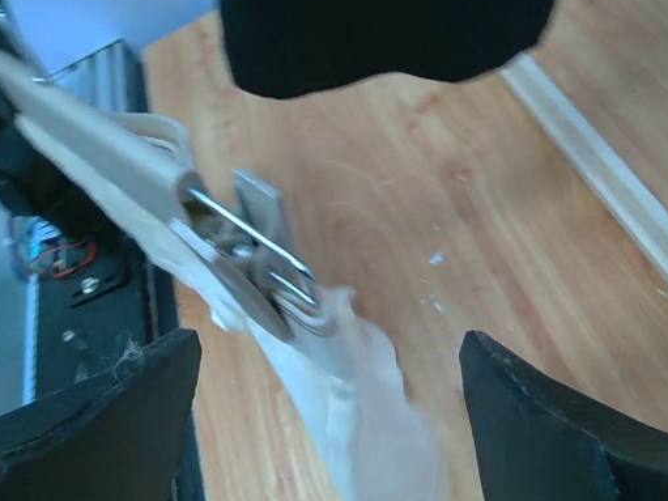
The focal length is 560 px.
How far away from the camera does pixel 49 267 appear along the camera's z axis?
57.8cm

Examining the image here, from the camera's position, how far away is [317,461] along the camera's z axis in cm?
38.9

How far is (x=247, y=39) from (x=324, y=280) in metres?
0.285

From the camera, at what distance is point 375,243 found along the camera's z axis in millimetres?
467

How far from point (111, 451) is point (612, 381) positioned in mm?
335

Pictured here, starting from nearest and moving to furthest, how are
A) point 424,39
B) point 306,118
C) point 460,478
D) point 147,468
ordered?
point 147,468 < point 424,39 < point 460,478 < point 306,118

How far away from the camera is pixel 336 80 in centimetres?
21.3

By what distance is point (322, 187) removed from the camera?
51.9 cm

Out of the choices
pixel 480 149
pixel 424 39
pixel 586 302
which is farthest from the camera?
pixel 480 149

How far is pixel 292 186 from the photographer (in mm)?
532

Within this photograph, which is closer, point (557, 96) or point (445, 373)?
point (445, 373)

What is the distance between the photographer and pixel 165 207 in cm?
17.7

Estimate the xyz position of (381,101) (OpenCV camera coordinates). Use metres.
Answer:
(0.046, -0.144, 0.549)

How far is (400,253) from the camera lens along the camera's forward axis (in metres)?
0.453

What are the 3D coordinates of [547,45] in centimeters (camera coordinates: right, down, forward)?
(19.5, -18.7, 51.2)

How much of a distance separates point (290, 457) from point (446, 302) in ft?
0.523

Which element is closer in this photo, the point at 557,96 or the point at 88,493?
the point at 88,493

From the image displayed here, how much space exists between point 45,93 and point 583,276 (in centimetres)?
34.3

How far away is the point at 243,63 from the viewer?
0.207 m

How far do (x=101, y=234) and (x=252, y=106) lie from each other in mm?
206

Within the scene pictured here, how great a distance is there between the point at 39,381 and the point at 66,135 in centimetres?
37.6

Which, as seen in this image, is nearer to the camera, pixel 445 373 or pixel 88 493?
pixel 88 493

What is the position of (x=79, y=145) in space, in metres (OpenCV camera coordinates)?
(-0.094, -0.038, 0.211)
